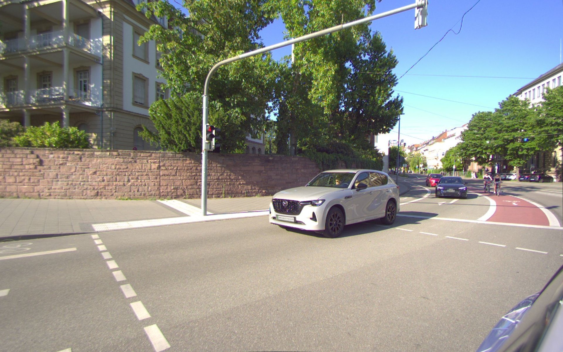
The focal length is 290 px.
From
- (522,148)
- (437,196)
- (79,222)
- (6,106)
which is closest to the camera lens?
(79,222)

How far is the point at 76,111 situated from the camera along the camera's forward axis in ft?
85.9

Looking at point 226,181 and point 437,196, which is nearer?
point 226,181

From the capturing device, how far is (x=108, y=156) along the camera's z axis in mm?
13704

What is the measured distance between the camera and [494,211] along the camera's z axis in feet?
39.2

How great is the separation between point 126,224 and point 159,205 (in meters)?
3.72

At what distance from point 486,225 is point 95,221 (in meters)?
11.6

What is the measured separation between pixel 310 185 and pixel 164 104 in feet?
31.5

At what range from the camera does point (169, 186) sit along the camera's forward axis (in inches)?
571

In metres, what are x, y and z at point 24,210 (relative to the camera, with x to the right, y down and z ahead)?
(-8.45, 1.21, 9.71)

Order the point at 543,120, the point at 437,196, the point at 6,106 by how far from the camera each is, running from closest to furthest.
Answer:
1. the point at 437,196
2. the point at 6,106
3. the point at 543,120

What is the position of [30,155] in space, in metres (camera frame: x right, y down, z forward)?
(-11.10, -0.74, 13.09)

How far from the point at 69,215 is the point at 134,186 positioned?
477cm

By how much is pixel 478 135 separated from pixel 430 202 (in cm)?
6427

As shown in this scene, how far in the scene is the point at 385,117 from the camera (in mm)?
30285

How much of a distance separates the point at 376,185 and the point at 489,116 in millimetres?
75730

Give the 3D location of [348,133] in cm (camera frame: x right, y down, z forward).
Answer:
(751, -397, 3078)

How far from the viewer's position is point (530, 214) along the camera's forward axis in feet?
35.4

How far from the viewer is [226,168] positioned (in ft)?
51.2

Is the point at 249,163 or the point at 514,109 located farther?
the point at 514,109

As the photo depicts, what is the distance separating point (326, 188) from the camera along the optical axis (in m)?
7.46

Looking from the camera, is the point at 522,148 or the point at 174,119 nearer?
the point at 174,119

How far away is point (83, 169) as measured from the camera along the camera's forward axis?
44.3ft
